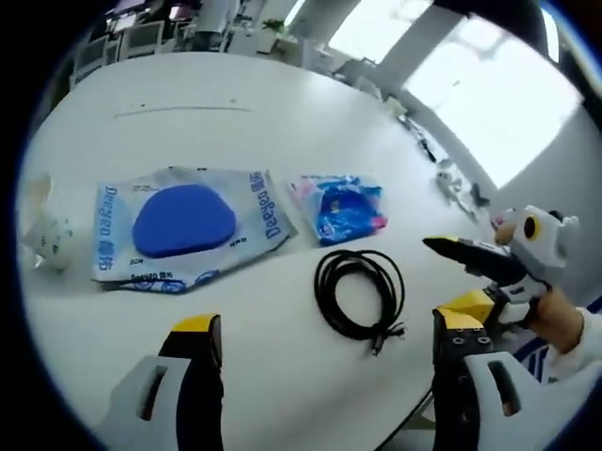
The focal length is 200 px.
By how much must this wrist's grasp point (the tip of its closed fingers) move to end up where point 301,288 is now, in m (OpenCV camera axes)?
(-0.016, 0.006, 0.069)

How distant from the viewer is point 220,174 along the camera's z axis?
0.200 meters

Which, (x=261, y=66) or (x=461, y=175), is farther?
(x=461, y=175)

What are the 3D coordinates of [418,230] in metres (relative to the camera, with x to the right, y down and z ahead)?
(0.192, -0.003, 0.362)

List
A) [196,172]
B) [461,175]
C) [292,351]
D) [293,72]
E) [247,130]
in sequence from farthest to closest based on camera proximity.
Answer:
[461,175]
[293,72]
[247,130]
[196,172]
[292,351]

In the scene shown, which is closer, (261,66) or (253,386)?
(253,386)

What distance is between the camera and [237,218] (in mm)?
191

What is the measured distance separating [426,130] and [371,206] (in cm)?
215.9

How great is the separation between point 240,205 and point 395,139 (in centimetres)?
64.4

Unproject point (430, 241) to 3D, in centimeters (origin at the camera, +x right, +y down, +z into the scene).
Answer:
(14.2, 1.1, 23.1)

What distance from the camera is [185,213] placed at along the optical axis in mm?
160

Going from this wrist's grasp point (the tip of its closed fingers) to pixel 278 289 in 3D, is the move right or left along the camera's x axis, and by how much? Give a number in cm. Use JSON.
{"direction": "left", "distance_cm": 3.7}

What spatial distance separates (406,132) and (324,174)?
800 millimetres

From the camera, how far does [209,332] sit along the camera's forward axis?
7.9 cm

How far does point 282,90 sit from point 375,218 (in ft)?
1.457

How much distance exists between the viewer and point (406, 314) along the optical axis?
23.8cm

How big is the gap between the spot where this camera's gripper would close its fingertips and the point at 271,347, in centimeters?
6.9

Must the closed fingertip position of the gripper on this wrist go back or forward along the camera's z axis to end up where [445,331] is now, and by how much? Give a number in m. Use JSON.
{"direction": "back", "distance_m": 0.043}

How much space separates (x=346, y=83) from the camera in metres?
1.574

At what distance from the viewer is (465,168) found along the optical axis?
1.582m

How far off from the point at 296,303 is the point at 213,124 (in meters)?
0.296

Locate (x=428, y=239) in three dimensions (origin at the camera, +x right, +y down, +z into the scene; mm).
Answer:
(140, 9, 234)

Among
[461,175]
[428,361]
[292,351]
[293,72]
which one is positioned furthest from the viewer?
[461,175]

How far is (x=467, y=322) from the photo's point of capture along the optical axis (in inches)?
3.28

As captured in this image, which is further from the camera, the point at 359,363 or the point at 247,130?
the point at 247,130

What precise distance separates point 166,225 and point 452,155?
2290 millimetres

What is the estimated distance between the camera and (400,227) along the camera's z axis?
1.094ft
